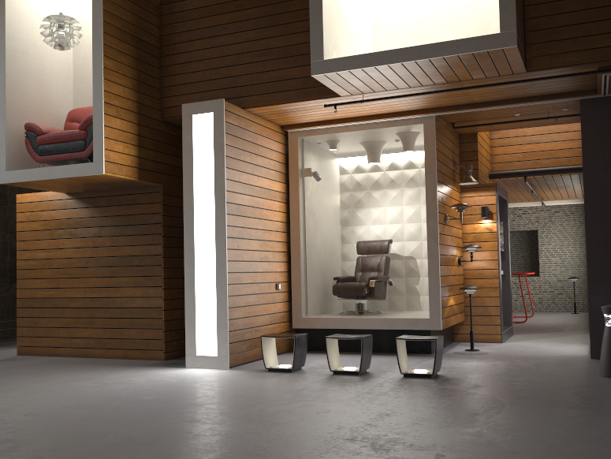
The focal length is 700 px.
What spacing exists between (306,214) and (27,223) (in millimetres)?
3914

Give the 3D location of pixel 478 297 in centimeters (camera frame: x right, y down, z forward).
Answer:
(252, 99, 1023)

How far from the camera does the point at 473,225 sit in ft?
33.8

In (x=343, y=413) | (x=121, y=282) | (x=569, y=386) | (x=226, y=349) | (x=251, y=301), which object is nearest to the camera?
(x=343, y=413)

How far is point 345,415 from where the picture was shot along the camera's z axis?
5.17 meters

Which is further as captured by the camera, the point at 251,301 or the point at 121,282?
the point at 121,282

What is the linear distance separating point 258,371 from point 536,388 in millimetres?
2924

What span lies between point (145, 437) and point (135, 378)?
280 centimetres

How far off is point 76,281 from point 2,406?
145 inches

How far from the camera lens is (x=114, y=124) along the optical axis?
8013 mm

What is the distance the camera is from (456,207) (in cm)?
913

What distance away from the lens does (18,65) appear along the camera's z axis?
8623mm

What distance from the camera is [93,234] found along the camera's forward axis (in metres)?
9.23

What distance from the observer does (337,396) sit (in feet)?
19.6

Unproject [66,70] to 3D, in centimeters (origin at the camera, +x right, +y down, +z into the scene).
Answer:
(-325, -216, 944)

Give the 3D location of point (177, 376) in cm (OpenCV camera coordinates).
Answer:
(-135, 155, 732)

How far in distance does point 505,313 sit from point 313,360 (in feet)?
13.7

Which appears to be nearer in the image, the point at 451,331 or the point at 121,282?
the point at 121,282

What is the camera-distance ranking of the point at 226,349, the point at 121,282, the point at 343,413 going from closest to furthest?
the point at 343,413
the point at 226,349
the point at 121,282

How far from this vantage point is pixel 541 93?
26.7ft

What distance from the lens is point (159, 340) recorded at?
8760 millimetres

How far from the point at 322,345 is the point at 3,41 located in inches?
220
